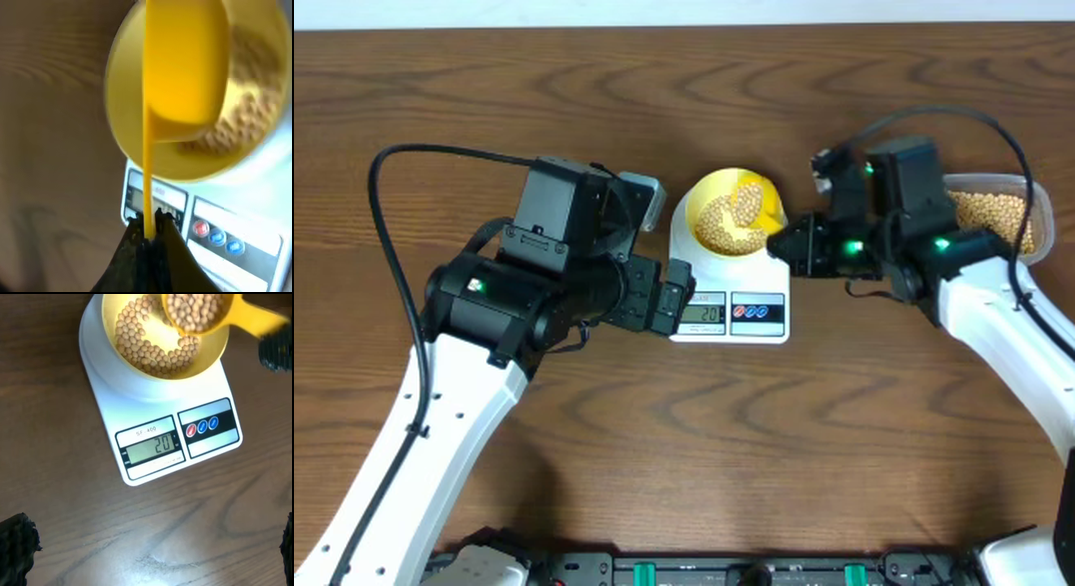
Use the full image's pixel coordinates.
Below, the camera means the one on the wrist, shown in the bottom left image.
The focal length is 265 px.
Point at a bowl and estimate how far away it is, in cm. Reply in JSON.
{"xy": [104, 314], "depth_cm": 22.9}
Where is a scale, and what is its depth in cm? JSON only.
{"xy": [107, 391], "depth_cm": 27.7}
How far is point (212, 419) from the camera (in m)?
0.307
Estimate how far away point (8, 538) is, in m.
0.082
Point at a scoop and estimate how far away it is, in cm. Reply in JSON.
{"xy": [196, 311], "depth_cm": 20.7}
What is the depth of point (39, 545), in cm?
27.3
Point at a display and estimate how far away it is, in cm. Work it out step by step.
Pixel: (153, 445)
Edges: (128, 455), (171, 440)
Apparent span = √((171 - 128)² + (455 - 440)²) = 46 px
Actual span ≈ 5.0 cm
Distance from the camera = focal length · actual span / apparent span = 265 · 5.0 / 46 = 28.8 cm
